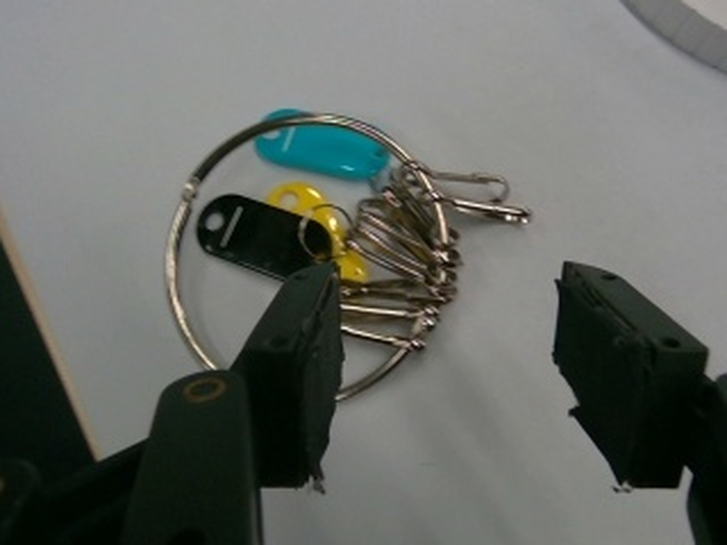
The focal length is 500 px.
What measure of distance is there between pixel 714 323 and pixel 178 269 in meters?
0.178

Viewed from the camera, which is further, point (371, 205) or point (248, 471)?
point (371, 205)

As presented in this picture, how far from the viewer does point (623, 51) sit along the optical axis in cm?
18.3

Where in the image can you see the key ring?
[307,244]

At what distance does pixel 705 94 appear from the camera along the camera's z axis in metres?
0.177

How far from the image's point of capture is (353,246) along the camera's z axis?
0.160 meters

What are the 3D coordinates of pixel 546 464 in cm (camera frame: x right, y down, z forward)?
(5.5, 5.8, 14.5)

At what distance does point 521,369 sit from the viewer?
0.153m

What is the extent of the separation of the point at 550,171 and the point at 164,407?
150mm

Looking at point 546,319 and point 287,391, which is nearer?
point 287,391

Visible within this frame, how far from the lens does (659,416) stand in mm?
67

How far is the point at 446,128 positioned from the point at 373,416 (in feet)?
0.339

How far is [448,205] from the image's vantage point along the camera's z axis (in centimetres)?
15.9

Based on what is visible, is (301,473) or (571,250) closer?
(301,473)

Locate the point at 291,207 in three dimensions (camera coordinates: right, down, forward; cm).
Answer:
(-2.4, -2.2, 16.9)

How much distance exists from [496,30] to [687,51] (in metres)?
0.075

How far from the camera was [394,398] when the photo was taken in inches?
5.98

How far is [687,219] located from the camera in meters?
0.163
